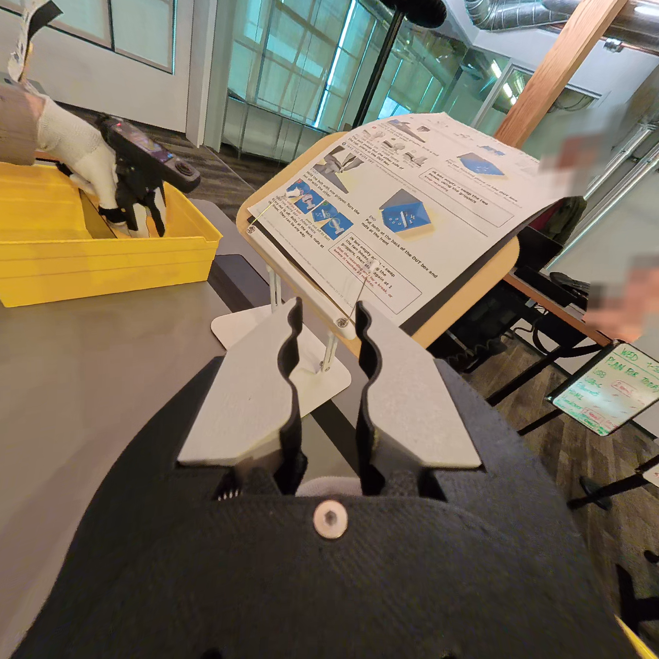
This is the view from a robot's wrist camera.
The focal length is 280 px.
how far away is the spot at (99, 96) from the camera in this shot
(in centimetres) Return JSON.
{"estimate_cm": 371}
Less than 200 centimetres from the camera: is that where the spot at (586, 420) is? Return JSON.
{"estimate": true}
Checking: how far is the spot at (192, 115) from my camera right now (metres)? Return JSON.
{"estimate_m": 4.41}
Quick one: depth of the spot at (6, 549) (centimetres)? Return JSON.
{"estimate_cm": 22}
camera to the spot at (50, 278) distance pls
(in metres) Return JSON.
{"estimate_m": 0.36}
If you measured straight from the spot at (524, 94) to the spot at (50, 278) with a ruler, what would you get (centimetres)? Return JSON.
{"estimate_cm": 274}
